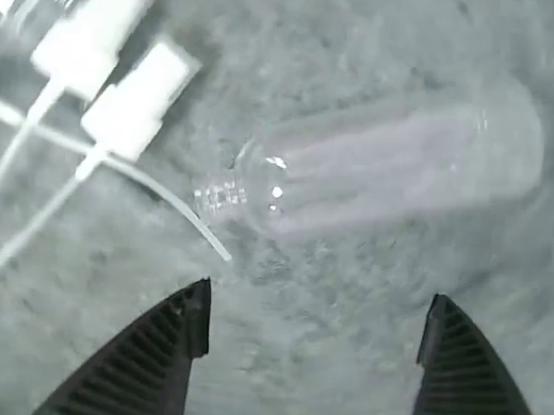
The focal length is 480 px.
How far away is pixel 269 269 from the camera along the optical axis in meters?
0.203

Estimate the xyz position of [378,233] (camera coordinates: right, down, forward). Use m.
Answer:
(0.042, 0.011, 0.201)

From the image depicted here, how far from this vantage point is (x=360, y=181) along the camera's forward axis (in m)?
0.194

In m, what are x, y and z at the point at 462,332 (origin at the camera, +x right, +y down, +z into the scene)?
(0.042, 0.029, 0.113)

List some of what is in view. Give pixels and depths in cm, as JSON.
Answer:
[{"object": "spray tops", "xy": [141, 94], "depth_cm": 17.0}, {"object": "bare bottle", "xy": [390, 168], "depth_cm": 19.3}]

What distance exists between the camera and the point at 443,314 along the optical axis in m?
0.120

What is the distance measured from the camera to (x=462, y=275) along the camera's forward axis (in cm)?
21.0

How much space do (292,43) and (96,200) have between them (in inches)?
3.78

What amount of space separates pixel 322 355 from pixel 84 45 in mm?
159

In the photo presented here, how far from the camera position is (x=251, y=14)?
170mm

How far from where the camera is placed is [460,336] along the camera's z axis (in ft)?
0.365

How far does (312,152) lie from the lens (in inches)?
7.44

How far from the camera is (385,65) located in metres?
0.183

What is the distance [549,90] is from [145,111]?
0.488 feet

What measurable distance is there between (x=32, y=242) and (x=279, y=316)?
0.107 m
